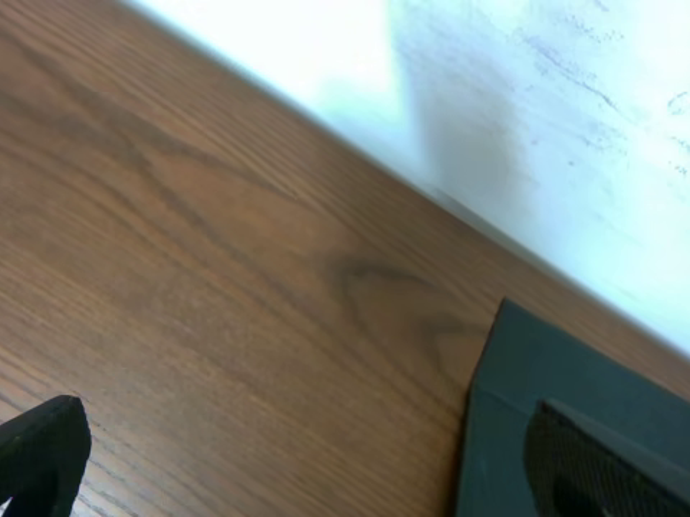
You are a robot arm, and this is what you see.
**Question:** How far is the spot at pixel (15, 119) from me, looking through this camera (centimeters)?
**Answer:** Maybe 33.7 cm.

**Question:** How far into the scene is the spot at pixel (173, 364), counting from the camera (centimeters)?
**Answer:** Depth: 32.3 cm.

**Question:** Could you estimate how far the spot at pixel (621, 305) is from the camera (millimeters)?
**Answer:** 433 mm from the camera.

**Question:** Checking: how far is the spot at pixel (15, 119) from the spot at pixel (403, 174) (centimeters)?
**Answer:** It's about 32.0 cm.

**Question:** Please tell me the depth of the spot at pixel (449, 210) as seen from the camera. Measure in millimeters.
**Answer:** Somewhere near 434 mm.

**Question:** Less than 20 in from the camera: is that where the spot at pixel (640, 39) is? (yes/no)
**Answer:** yes

